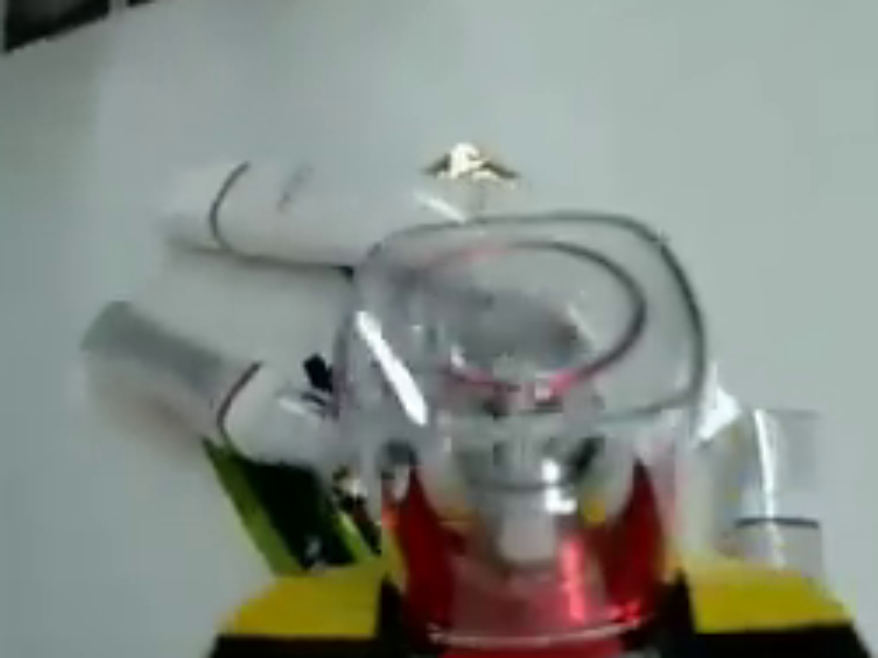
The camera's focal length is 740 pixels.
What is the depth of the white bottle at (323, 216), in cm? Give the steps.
True span ≈ 3.6 cm
Edge pixels: (318, 263), (328, 176)
Span in the image = √((328 − 318)² + (263 − 176)²) = 88 px
Depth = focal length × true span / span in the image = 740 × 3.6 / 88 = 30.3 cm
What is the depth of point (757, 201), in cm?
32.5
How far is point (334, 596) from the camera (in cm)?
9.3
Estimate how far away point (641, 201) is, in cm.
32.5
